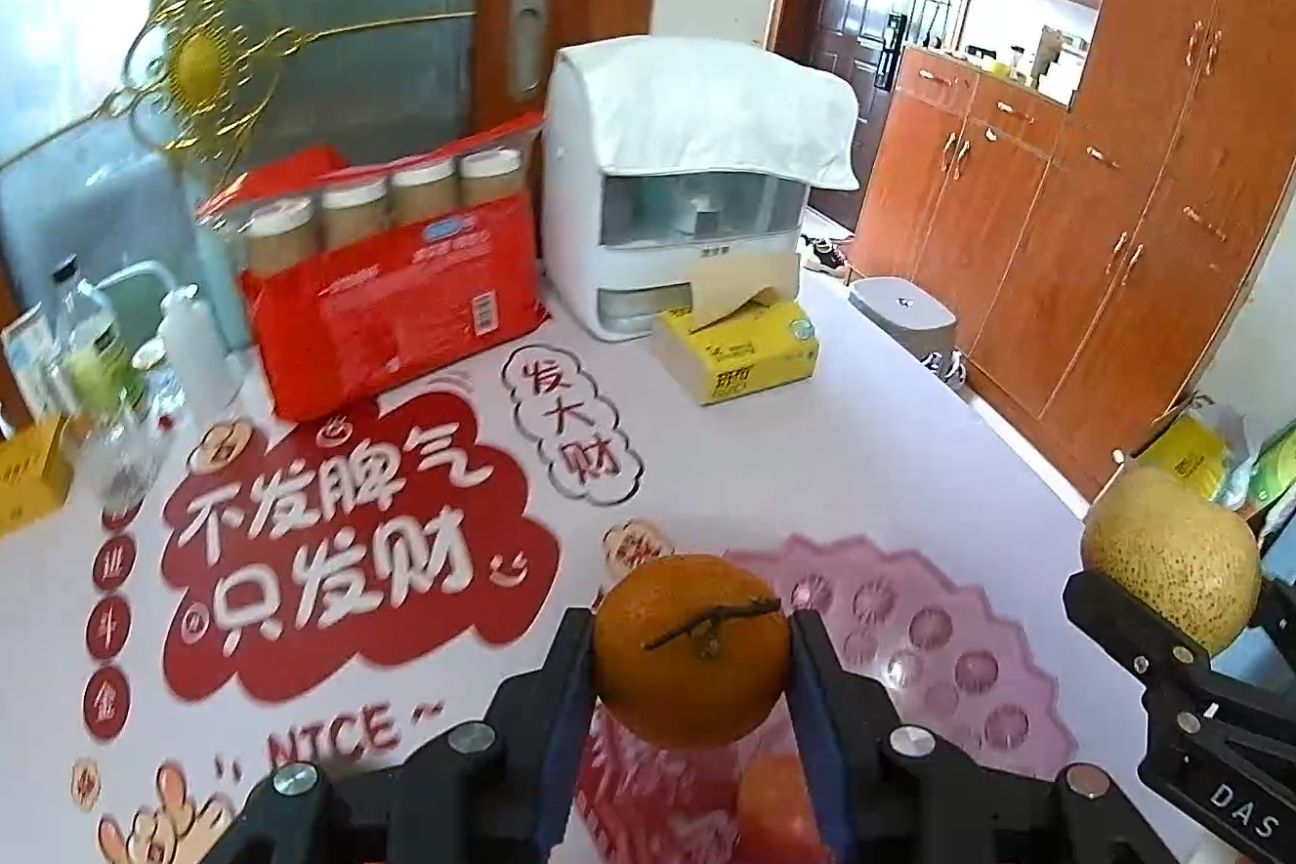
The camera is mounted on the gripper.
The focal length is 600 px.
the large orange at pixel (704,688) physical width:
3.4 cm
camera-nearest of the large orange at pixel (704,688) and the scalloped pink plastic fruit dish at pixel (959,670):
the large orange
